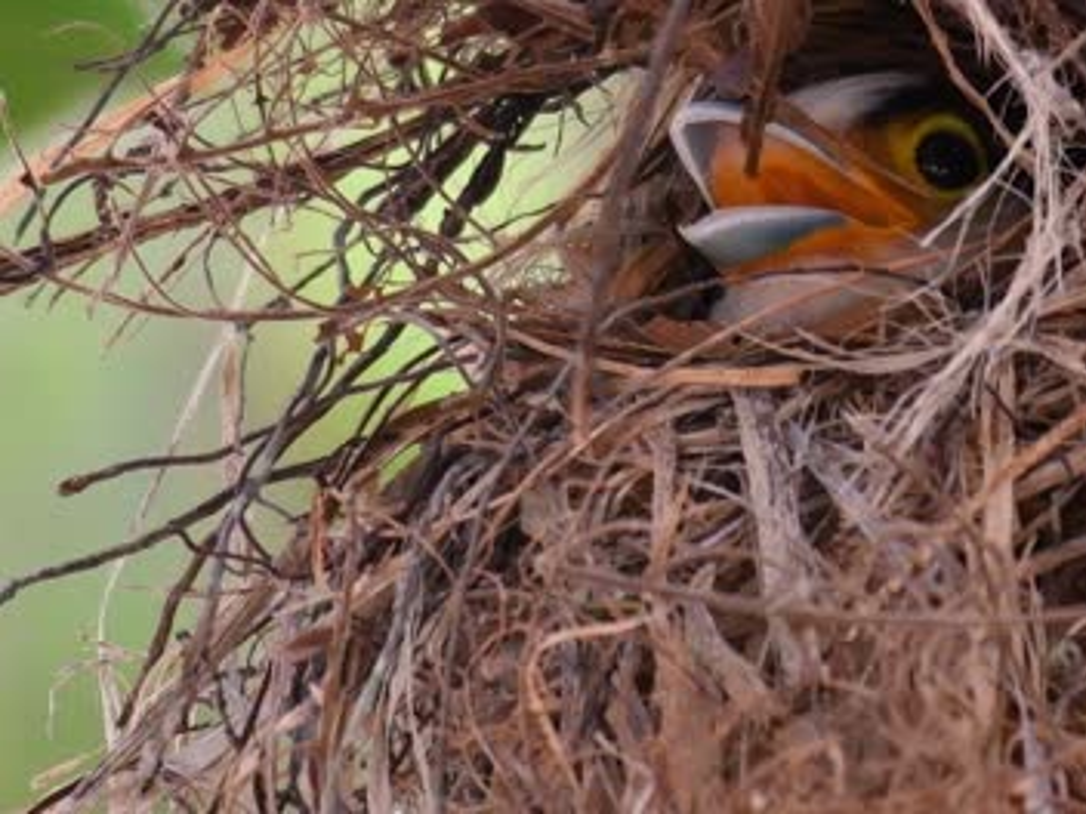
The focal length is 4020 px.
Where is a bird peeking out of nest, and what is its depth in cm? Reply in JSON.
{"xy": [831, 198], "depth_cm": 34.4}
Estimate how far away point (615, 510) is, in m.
0.310
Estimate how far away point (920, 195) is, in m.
0.351
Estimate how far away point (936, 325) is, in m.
0.312
